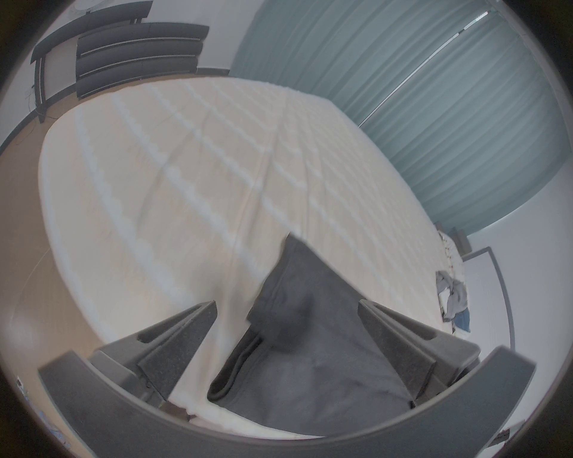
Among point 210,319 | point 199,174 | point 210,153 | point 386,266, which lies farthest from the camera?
point 386,266

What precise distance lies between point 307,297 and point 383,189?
0.54m

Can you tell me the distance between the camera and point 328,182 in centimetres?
31.1

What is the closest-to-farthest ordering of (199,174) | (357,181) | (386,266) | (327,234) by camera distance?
1. (199,174)
2. (327,234)
3. (386,266)
4. (357,181)

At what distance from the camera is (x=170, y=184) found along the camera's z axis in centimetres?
14.3

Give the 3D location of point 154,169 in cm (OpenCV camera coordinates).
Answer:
(-14.9, -6.9, 13.8)

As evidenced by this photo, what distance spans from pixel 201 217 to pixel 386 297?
0.33 meters

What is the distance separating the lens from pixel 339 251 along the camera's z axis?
0.23 meters

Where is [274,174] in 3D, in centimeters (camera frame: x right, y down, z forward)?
(-1.6, -8.5, 23.3)

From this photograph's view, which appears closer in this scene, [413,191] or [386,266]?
[386,266]

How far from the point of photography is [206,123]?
21.2 centimetres

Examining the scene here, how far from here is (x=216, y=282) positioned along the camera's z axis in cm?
13.1

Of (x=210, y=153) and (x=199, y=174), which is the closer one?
(x=199, y=174)

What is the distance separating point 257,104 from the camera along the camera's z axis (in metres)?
0.33

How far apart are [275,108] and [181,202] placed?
0.39m

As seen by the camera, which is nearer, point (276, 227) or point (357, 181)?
point (276, 227)

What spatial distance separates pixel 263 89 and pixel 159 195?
1.753 ft

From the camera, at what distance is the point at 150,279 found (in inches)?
3.98

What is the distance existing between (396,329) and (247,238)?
0.15 m

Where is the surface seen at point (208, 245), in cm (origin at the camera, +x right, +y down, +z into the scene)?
(-7.4, 1.6, 14.1)

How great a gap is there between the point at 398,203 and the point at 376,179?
15.1 centimetres

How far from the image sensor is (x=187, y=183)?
0.15 metres

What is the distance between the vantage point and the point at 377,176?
552 millimetres
